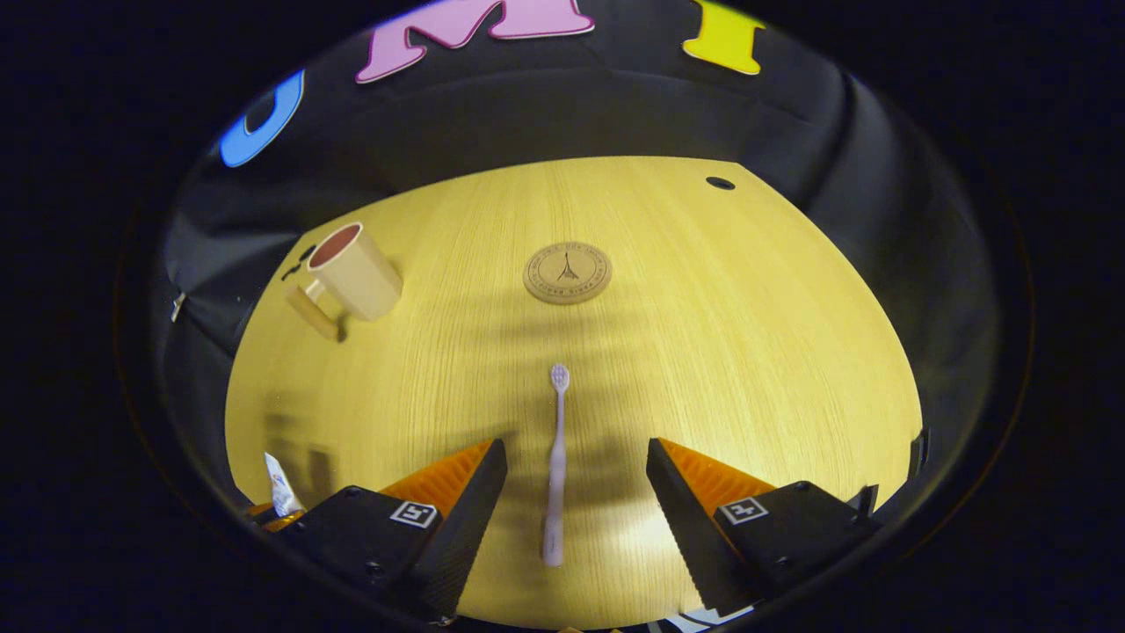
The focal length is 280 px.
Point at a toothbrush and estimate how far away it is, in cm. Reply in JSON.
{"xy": [560, 376], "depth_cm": 21.7}
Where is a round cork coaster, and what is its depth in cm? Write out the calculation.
Location: (568, 271)
Endpoints: (524, 272), (611, 272)
Size in the image = 611 − 524 = 87 px
Actual size ≈ 8.9 cm
Depth = focal length × actual size ÷ size in the image = 280 × 8.9 ÷ 87 = 28.6 cm
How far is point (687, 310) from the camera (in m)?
0.245
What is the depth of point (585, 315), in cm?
25.2
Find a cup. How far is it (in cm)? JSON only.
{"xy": [349, 266], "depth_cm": 20.9}
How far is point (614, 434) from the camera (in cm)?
18.8
